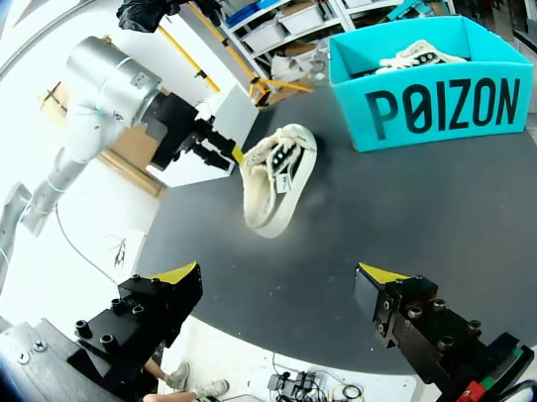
Input: Suppose a tracker confused the two and placed the shoe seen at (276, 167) at the sneaker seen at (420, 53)'s location. In the image, is its error toward the left or right?
Output: right
Input: If you rotated the image a full 360 degrees, which side of the shoe would the shoebox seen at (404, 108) be on, right or left?
Output: right
